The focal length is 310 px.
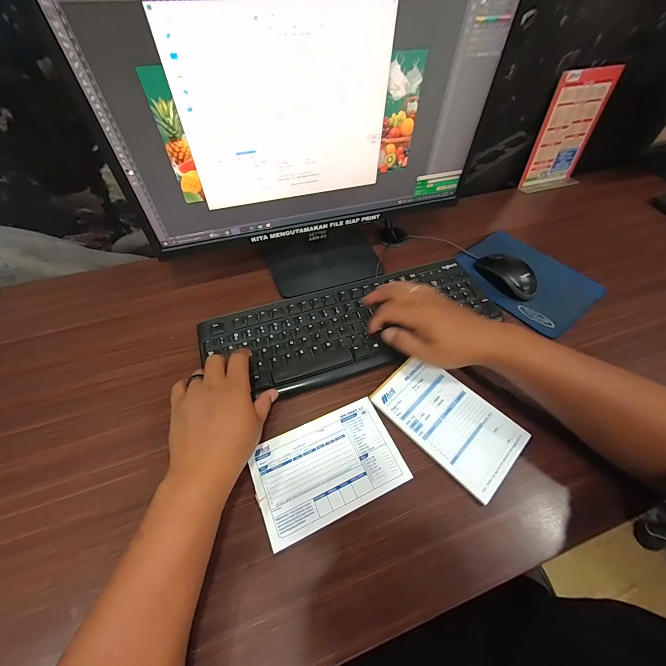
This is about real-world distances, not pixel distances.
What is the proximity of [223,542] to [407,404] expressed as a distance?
0.824 feet

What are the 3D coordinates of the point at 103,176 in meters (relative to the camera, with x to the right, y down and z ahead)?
(-0.346, -0.236, 0.463)

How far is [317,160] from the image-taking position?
0.423 meters

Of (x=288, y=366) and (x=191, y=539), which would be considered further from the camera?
(x=288, y=366)

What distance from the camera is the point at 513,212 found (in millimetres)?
741

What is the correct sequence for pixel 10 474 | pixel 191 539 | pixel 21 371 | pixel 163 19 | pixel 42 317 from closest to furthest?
pixel 191 539
pixel 163 19
pixel 10 474
pixel 21 371
pixel 42 317

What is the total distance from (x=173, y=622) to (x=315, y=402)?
233 mm

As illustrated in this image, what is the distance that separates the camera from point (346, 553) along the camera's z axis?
303 mm

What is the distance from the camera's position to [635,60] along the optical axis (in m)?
0.634

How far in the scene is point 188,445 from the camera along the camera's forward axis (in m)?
0.279

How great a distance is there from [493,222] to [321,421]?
638 mm

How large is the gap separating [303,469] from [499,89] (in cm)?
72.9

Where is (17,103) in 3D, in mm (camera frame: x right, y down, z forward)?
(-389, -283, 378)

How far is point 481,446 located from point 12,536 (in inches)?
19.91

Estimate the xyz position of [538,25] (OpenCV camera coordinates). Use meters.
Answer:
(0.339, -0.507, 0.506)

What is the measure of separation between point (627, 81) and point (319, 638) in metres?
1.134

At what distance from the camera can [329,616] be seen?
27.5 centimetres

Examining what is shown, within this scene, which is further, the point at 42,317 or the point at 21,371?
the point at 42,317

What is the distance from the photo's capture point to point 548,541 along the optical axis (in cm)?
30.7

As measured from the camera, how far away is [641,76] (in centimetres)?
66.4

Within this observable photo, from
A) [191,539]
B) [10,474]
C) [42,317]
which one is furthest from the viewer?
[42,317]

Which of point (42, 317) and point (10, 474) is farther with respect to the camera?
point (42, 317)

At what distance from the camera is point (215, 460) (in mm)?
278
